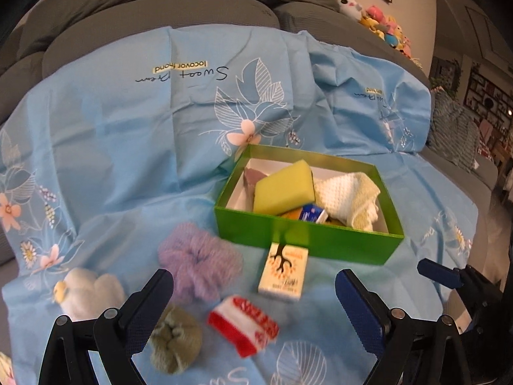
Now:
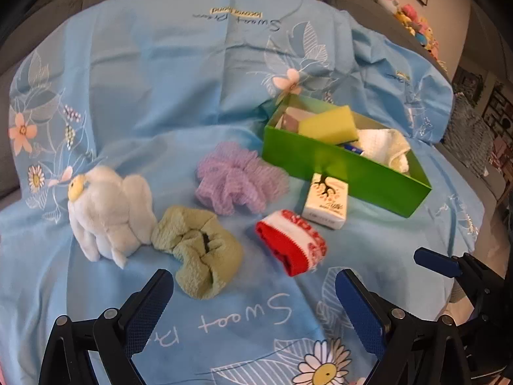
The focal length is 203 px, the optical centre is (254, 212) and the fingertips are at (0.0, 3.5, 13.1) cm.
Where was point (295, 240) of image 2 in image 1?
[242, 331]
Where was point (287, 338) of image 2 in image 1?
out of view
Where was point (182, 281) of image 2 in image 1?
[154, 363]
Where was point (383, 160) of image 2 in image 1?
[347, 215]
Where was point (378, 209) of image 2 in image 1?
[346, 265]
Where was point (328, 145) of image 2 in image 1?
[280, 218]
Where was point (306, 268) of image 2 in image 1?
[255, 352]
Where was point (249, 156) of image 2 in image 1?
[203, 238]
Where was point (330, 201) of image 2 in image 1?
[284, 277]
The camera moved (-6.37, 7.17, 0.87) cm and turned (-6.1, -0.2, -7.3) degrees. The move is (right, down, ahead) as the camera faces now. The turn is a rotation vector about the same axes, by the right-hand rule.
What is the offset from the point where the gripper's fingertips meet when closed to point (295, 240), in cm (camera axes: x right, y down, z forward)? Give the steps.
In image 1: (242, 331)
Lens distortion: large, but it mostly cancels out here
With the camera's turn undone = (242, 331) rotated by (6.1, 0.2, 7.3) degrees = (230, 301)
Shift in x = 230 - 295 = -65 px
Pixels from centre = 230 - 254 = -24 px
Depth = (focal length * move right - pixels from centre * move ahead) / shift = (203 * (-6.37) - (-24) * 0.87) / (-65) = (-1293.11 - (-20.88)) / (-65) = -1272.23 / (-65) = 19.6 cm
Right of the camera = (x - centre x) * depth / focal length = (295 - 254) * 19.6 / 203 = 4.0 cm
Down from the camera = (y - centre y) * depth / focal length = (240 - 212) * 19.6 / 203 = 2.7 cm
Offset = (right, down, depth) - fingertips = (4.0, 2.7, 19.6) - (0.0, 3.5, 13.1) = (4.0, -0.8, 6.5) cm
Would the fingertips close on that exact spot? no
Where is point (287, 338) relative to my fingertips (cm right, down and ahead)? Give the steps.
In image 1: out of view, so can't triangulate
Depth by eye ~ 15.7 cm
Right of the camera ~ 2.9 cm
Down from the camera ~ 11.5 cm
Offset = (right, down, depth) - fingertips = (2.9, 11.5, 15.7) - (0.0, 3.5, 13.1) = (2.9, 8.0, 2.6) cm
Would the fingertips close on that exact spot? no
